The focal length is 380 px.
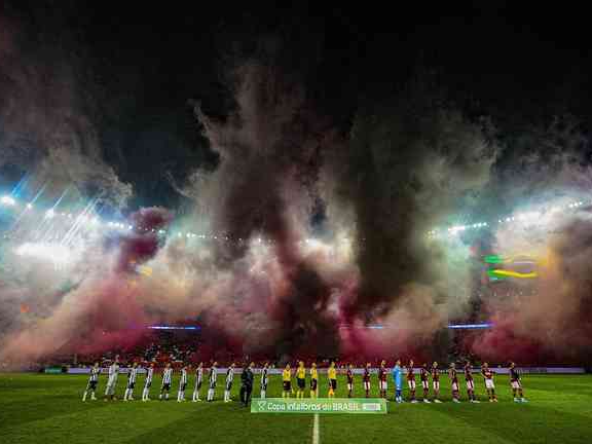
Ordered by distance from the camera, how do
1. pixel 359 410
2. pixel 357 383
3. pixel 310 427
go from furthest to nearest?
pixel 357 383
pixel 359 410
pixel 310 427

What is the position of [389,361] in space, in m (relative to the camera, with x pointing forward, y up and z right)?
(55.33, -20.29, 13.58)

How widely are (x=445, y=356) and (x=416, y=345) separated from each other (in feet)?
15.6

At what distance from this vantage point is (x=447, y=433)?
514 inches

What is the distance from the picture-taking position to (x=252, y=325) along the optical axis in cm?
6294

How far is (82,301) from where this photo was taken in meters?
53.0

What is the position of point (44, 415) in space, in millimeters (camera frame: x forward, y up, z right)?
(16836, -8400, -10877)

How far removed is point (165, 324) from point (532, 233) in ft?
194

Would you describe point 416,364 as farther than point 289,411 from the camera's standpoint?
Yes

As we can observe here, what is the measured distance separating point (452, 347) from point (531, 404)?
41415 millimetres

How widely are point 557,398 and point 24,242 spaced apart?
173ft

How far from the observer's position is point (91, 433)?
1302 centimetres

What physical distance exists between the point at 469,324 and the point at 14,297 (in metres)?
63.7

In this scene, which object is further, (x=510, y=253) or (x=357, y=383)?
(x=510, y=253)

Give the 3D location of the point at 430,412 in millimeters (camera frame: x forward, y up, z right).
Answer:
(17645, -8882, 6256)

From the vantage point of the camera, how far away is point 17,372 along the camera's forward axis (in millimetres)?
48719

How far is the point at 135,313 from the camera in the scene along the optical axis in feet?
199

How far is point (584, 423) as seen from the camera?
48.3 ft

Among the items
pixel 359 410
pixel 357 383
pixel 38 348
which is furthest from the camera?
pixel 38 348

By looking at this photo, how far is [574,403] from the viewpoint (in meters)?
20.8

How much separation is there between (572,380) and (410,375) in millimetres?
24282

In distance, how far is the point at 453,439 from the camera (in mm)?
12088

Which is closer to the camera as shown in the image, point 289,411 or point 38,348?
point 289,411
